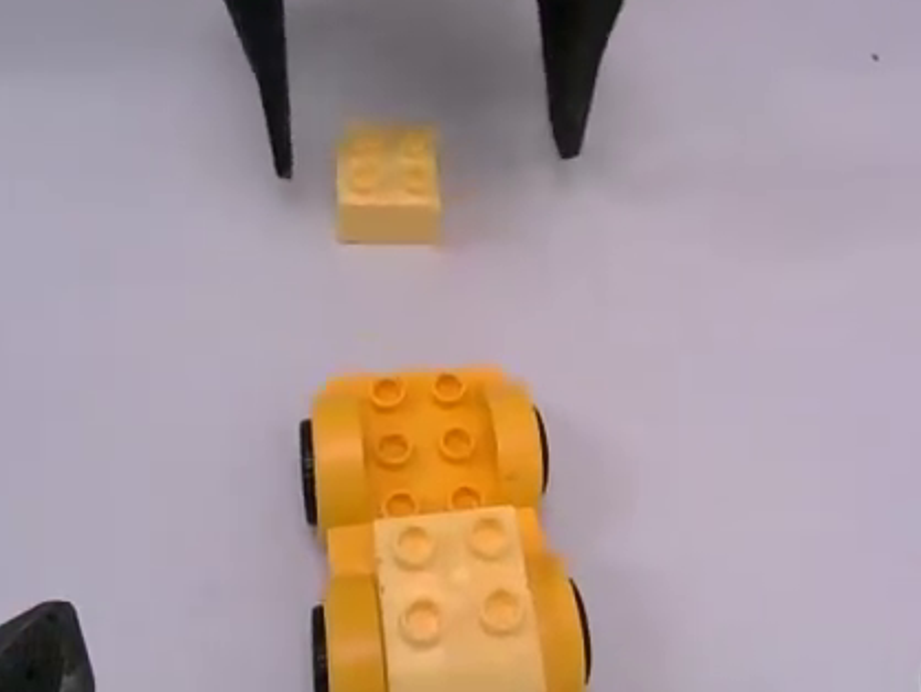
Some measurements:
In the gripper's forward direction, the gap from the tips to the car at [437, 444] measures 0.11 metres.
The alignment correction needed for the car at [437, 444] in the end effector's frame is 0.02 metres to the left and 0.05 metres down.
